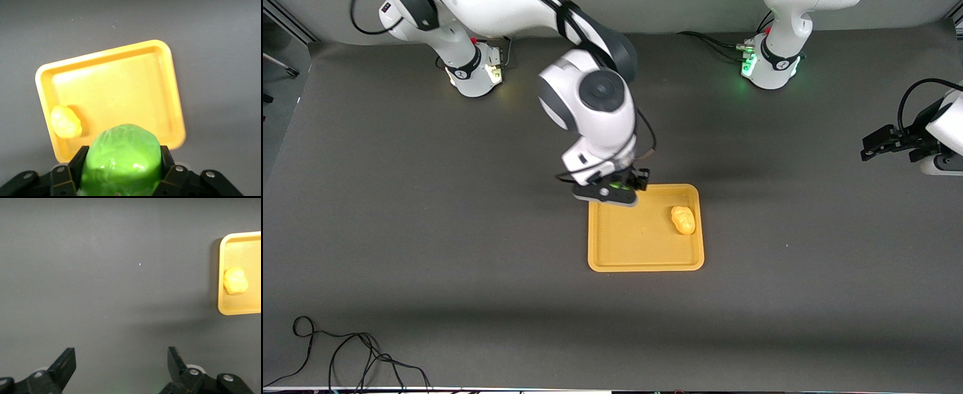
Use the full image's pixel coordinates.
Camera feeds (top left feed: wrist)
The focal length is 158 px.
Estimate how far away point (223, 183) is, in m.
0.10
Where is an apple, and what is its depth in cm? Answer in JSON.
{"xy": [120, 161], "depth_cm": 10.2}
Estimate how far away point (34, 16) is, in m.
0.38
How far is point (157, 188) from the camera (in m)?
0.09
